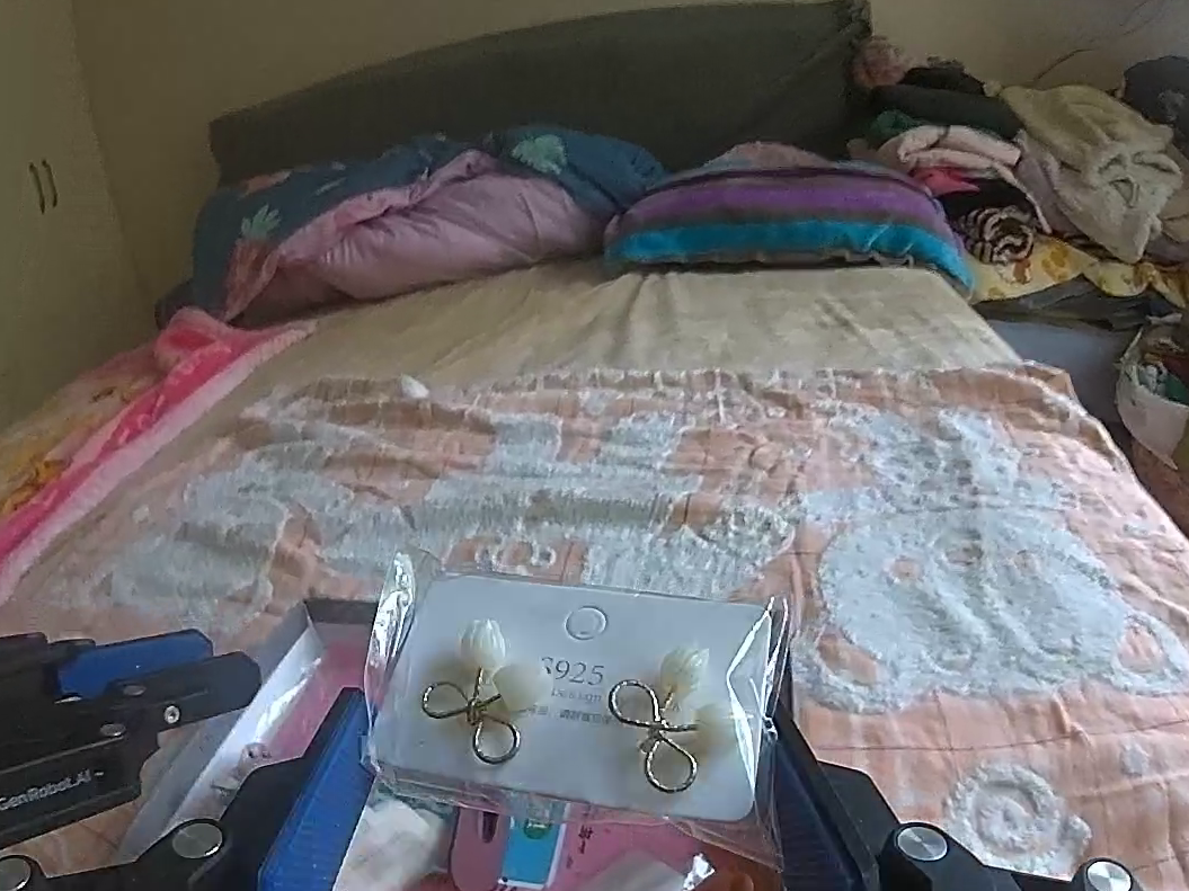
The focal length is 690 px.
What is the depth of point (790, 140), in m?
1.607
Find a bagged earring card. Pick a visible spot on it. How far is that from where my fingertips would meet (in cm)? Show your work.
Where the fingertips would meet: pixel (564, 720), depth: about 12.9 cm
Bagged earring card: pixel (530, 698), depth: about 11.5 cm
Ahead = object depth - fingertip depth = 11.5 - 12.9 = -1.4 cm
Right of the fingertips: about -0.6 cm
Down from the fingertips: about -0.8 cm
Total distance = sqrt(ahead^2 + right^2 + down^2) = sqrt((-1.4)^2 + (-0.6)^2 + (-0.8)^2) = 1.7 cm
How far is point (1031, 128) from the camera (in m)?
1.163
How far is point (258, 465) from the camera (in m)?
0.711
